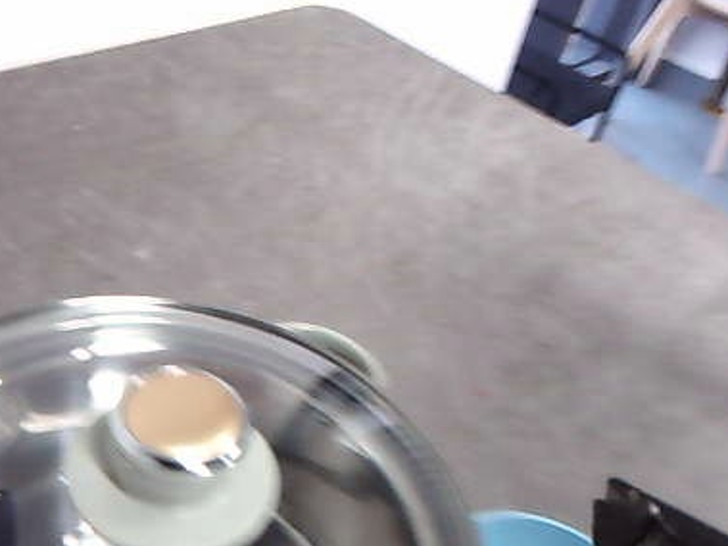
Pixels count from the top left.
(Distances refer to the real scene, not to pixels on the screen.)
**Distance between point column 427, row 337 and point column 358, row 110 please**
Somewhere around 0.347 m.

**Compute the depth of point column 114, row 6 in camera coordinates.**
Its depth is about 0.878 m.

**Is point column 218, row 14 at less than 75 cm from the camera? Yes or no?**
no

